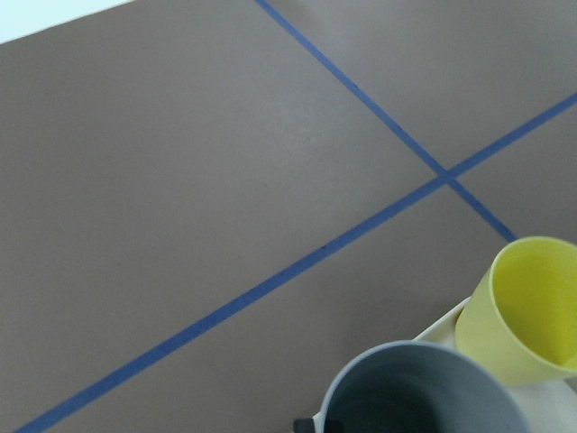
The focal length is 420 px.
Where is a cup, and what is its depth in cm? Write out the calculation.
Position in the image: (537, 263)
Edges: (516, 241), (516, 384)
Size in pixels = 384 − 241 = 143 px
Real size ≈ 8.7 cm
Distance from the camera = focal length × real size ÷ size in pixels = 420 × 8.7 ÷ 143 = 25.6 cm
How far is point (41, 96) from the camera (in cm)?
41.8
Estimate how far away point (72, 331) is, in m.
0.296
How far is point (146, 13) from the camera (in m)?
0.492
